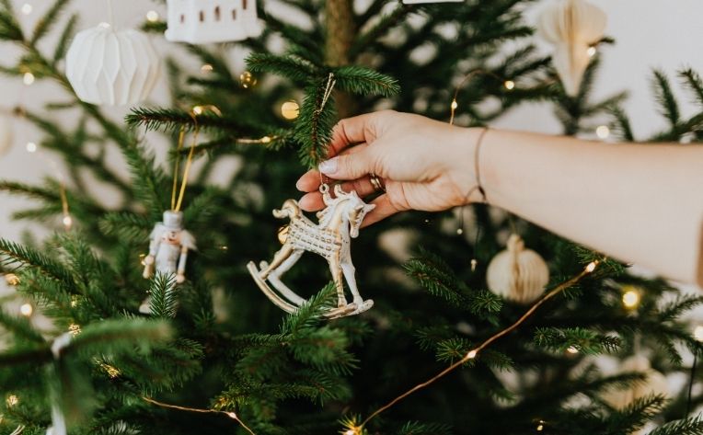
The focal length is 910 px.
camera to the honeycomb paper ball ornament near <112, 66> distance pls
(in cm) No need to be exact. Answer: approx. 72 centimeters
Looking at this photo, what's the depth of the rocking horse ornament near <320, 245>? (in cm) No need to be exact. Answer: approx. 68 centimeters
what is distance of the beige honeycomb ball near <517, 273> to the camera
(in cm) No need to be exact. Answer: approx. 84 centimeters
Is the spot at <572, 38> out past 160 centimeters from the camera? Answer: no
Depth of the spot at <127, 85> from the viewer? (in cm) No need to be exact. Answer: approx. 73 centimeters
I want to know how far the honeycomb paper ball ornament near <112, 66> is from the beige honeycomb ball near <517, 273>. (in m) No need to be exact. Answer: approx. 0.40 meters
